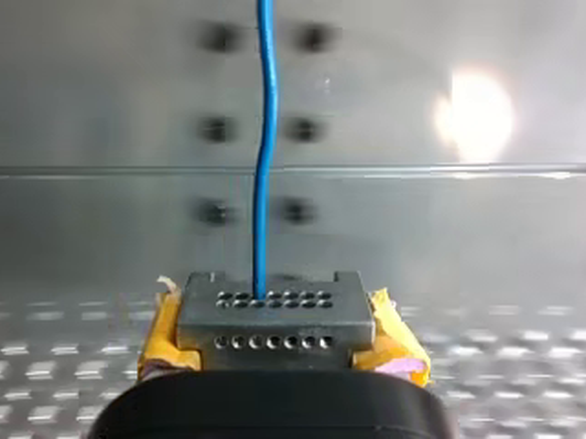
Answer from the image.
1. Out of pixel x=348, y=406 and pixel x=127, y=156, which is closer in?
Pixel x=348, y=406, by the look of it.
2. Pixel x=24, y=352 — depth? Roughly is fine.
21 centimetres or so.
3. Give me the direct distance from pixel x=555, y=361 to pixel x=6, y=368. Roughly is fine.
Roughly 22 centimetres in a straight line.
